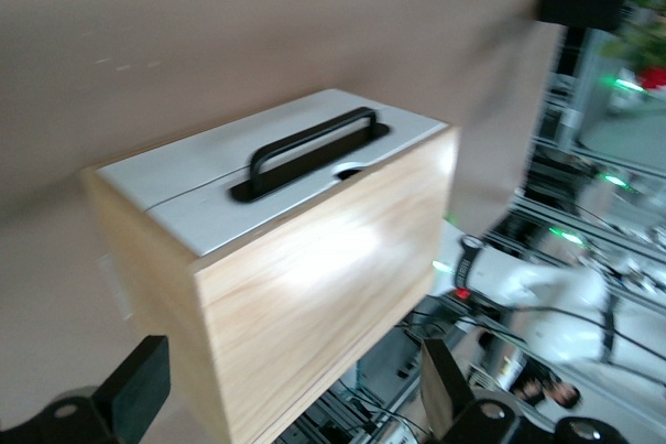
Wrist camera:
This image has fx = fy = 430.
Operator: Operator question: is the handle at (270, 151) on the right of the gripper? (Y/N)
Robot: N
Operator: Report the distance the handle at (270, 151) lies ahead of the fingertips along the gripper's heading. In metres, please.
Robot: 0.203 metres
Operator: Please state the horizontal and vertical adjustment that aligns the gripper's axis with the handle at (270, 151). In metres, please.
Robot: left 0.035 metres and up 0.072 metres
